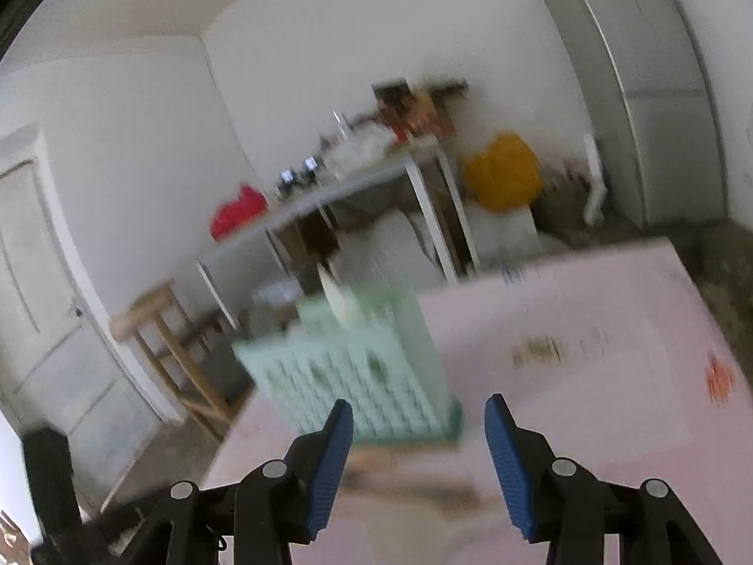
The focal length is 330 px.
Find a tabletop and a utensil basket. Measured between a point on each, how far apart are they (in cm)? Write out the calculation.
Tabletop: at (608, 400), depth: about 26.0 cm
Utensil basket: at (356, 379), depth: about 26.6 cm
Difference across the image: about 22.6 cm
Depth difference = 26.6 - 26.0 = 0.6 cm
Total distance = sqrt(difference across the image^2 + depth difference^2) = sqrt(22.6^2 + 0.6^2) = 22.6 cm
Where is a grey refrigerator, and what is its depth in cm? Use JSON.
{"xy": [651, 99], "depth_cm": 98.0}
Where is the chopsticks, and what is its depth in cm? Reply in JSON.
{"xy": [415, 486], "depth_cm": 26.6}
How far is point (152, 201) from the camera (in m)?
1.458
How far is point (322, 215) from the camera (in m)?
2.154
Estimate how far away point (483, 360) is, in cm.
37.9
